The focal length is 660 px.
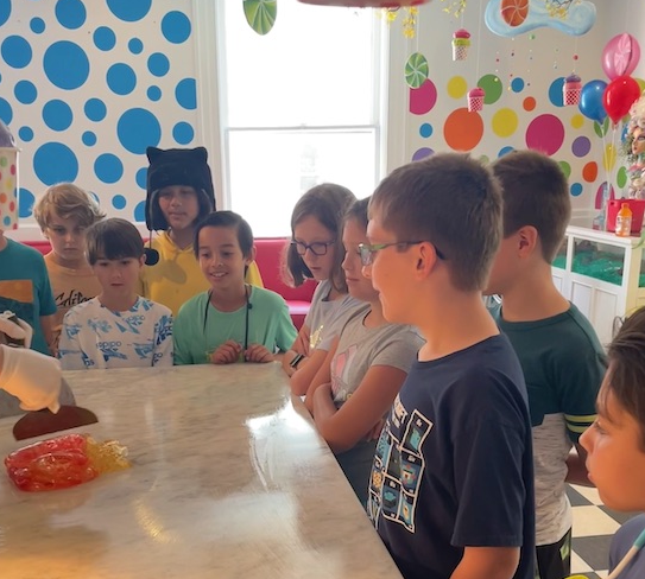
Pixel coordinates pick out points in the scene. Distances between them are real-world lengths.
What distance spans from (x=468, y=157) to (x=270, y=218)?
3.97 m

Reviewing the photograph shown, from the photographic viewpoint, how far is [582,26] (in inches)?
171

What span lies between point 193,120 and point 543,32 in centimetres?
267

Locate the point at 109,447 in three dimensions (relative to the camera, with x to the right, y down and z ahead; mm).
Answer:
(-410, 306, 1256)

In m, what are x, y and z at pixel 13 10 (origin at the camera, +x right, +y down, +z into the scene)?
(-2.08, -1.88, 4.30)

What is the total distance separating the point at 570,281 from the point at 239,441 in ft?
12.2

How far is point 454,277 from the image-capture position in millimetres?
1102

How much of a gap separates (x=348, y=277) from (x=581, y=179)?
4.26 metres

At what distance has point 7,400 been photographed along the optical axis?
49.9 inches

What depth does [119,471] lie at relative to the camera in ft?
3.98

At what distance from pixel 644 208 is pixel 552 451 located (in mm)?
3396

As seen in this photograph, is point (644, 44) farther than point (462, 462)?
Yes

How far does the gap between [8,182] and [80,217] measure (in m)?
1.42

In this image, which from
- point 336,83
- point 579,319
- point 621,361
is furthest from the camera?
point 336,83

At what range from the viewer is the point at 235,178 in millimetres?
4984

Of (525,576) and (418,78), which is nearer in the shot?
(525,576)

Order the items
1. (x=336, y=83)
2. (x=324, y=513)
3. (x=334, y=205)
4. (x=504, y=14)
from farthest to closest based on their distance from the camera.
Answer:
(x=336, y=83)
(x=504, y=14)
(x=334, y=205)
(x=324, y=513)

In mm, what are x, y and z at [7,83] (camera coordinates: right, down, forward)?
(-2157, -1412, 4385)

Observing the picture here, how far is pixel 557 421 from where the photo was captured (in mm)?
1370

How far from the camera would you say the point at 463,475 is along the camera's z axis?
100cm

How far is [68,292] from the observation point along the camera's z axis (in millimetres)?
2543

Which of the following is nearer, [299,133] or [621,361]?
[621,361]

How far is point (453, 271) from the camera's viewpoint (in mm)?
1100
